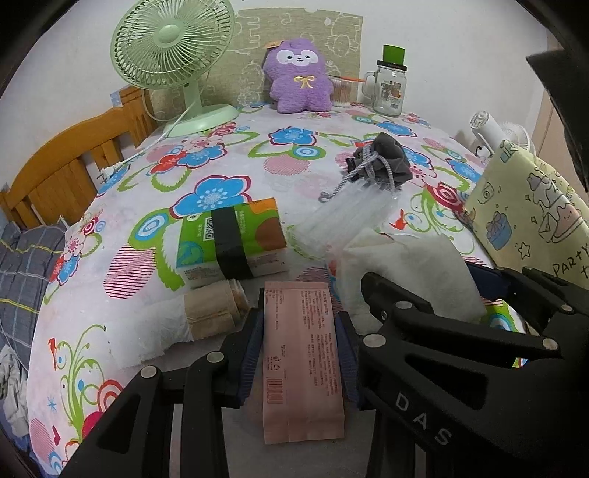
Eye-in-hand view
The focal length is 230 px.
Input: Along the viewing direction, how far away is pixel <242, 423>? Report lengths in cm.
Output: 9.1 cm.
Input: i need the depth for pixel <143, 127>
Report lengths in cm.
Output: 41.3 cm.
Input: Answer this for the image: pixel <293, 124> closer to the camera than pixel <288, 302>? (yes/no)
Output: No.
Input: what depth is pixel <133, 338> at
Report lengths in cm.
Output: 9.9 cm.
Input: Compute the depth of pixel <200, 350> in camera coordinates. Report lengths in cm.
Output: 11.6 cm.
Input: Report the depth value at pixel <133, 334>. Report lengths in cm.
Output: 10.0 cm.
